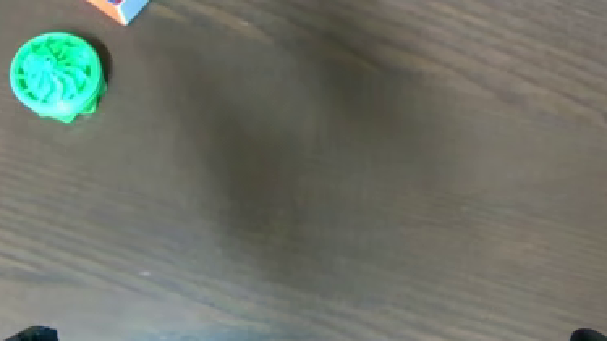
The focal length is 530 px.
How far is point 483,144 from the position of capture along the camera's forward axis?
36.1cm

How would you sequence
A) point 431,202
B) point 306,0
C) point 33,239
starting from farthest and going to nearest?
point 306,0 → point 431,202 → point 33,239

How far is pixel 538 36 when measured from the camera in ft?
1.267

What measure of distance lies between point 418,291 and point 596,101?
0.639 feet

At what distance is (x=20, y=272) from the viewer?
308mm

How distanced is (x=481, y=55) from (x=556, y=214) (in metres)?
0.122

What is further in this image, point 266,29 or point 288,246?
point 266,29

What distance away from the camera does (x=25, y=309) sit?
0.995 ft

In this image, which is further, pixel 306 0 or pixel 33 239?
pixel 306 0

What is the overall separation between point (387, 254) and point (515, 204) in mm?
96

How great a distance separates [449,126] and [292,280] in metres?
0.149

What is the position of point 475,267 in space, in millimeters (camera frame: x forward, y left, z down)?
(340, -111, 63)

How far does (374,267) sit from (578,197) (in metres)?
0.153

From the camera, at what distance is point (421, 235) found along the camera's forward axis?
0.341 metres

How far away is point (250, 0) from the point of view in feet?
1.201

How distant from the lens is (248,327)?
31.6cm

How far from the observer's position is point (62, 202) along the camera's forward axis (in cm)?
32.0

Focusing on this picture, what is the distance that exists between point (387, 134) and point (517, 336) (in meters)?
0.154

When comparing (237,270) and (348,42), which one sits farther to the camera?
(348,42)

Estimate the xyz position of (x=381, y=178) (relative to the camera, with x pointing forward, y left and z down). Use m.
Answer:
(0.347, -0.051, 0.005)

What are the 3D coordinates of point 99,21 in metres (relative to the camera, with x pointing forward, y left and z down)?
(0.350, 0.136, -0.099)

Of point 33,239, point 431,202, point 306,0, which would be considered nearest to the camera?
point 33,239

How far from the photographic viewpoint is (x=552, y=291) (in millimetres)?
342
